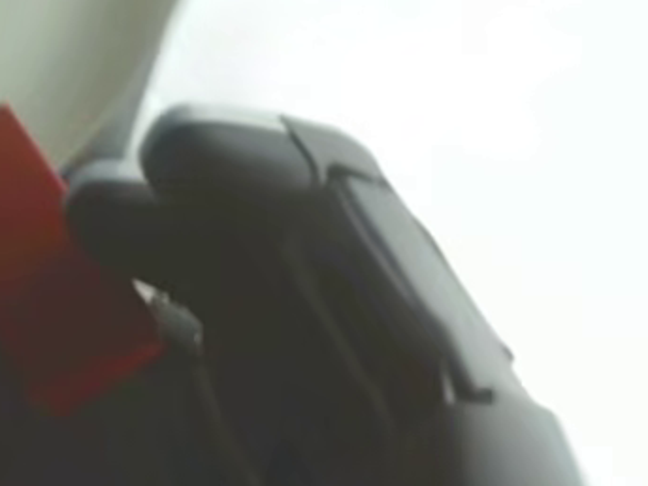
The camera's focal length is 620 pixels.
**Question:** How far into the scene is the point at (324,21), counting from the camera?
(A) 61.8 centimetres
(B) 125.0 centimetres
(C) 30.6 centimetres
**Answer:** C

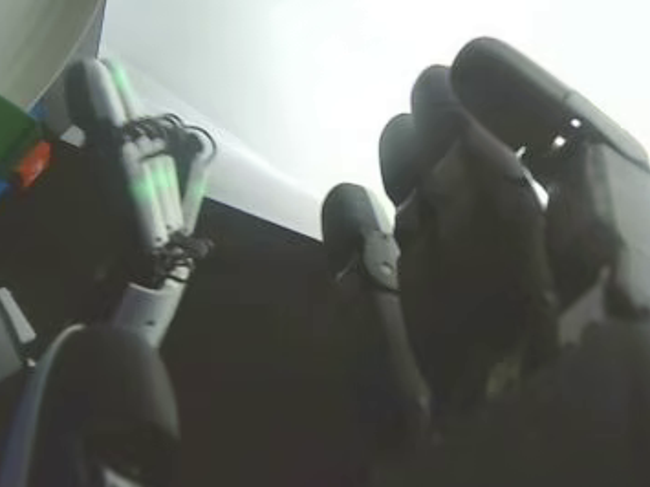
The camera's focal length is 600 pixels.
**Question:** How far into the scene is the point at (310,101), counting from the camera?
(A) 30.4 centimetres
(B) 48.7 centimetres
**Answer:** B

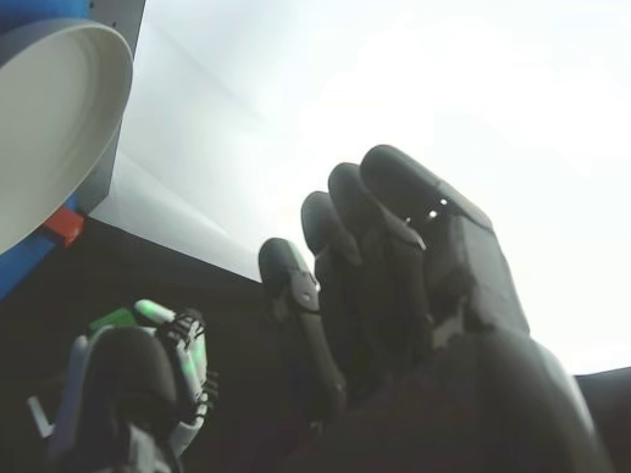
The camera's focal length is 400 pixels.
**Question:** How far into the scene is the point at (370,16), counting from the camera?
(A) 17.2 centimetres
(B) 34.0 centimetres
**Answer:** B

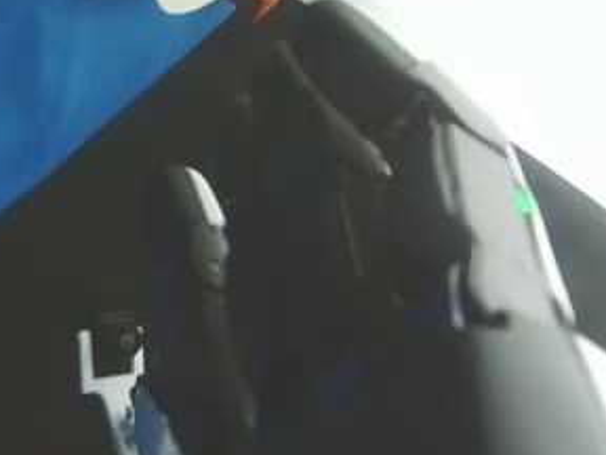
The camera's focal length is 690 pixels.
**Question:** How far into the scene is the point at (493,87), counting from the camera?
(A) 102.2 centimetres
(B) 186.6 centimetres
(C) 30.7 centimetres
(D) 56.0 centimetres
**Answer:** D

